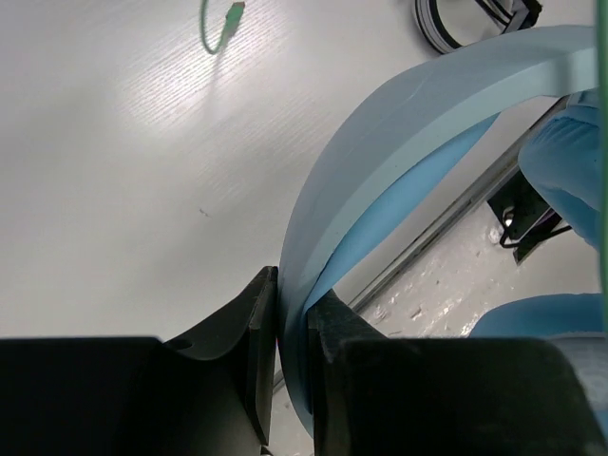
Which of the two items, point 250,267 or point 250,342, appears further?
point 250,267

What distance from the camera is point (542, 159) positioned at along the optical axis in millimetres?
136

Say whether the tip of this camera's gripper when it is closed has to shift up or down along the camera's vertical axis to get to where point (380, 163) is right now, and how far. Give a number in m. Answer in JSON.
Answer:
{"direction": "up", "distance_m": 0.033}

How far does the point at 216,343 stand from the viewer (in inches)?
2.94

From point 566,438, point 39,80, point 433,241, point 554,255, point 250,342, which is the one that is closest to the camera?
point 566,438

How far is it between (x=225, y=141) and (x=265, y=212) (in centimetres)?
8.5

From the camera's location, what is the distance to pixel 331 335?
0.262ft

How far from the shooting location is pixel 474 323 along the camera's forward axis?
49.9 cm

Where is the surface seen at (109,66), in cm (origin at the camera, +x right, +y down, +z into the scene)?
(-18.5, -15.7, 34.6)

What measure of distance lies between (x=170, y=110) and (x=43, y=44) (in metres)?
0.117

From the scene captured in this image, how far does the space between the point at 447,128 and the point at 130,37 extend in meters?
0.369

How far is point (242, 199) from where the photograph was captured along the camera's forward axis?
39.5 centimetres

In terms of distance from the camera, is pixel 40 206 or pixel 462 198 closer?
pixel 40 206

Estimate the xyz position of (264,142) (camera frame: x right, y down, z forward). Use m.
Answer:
(-0.045, -0.096, 0.397)

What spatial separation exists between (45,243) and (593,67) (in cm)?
40.2

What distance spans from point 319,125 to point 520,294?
37.1 cm

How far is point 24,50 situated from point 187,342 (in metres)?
0.383

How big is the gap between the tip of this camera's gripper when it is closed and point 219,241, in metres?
0.255

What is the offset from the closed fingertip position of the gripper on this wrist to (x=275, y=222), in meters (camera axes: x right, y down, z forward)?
(-0.029, -0.028, 0.258)

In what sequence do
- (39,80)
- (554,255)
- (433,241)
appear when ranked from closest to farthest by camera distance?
1. (39,80)
2. (433,241)
3. (554,255)

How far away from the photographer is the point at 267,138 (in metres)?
0.398

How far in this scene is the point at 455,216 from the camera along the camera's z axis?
0.480 metres

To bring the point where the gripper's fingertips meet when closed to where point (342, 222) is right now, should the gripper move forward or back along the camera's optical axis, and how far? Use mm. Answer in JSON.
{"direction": "back", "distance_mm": 53}

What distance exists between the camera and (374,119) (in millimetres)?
101

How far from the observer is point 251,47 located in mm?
386

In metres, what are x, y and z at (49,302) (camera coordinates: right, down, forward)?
(-0.241, 0.065, 0.344)

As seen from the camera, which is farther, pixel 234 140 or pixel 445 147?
pixel 234 140
